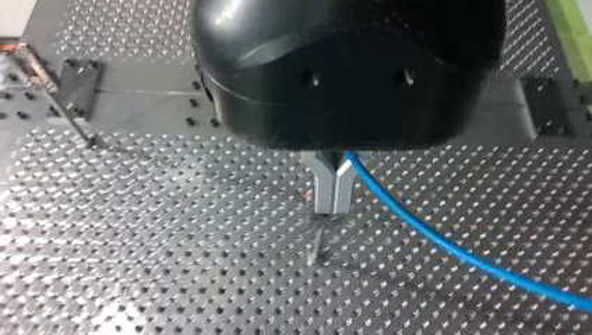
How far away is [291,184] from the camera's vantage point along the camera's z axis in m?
0.51

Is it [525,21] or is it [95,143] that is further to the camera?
[525,21]

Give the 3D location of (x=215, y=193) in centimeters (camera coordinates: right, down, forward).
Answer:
(-10.0, 1.5, 49.7)

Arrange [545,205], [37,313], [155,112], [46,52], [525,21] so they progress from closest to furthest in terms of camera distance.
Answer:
1. [37,313]
2. [545,205]
3. [155,112]
4. [46,52]
5. [525,21]

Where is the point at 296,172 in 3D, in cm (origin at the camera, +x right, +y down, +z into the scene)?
(-0.5, -1.0, 51.6)

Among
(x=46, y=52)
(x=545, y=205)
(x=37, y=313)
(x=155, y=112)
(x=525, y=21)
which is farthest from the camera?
(x=525, y=21)

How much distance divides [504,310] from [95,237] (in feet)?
1.45

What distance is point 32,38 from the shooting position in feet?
1.96

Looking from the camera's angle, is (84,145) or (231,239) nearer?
(231,239)

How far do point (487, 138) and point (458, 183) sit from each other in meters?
0.08

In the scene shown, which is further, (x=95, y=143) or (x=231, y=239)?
(x=95, y=143)

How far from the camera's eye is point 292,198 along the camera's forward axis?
0.50 meters

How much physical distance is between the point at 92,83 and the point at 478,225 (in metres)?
0.52

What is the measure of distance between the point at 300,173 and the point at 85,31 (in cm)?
38.1

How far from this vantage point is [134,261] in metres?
0.45

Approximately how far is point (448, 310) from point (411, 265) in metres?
0.06

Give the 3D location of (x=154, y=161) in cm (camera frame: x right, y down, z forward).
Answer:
(-17.8, -2.4, 51.6)

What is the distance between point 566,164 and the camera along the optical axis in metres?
0.54

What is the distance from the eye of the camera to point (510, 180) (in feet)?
1.70

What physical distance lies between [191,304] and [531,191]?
41.3cm

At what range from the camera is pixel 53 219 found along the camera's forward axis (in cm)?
46.7

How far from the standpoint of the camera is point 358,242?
18.61 inches

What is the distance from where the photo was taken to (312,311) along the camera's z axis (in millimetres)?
436
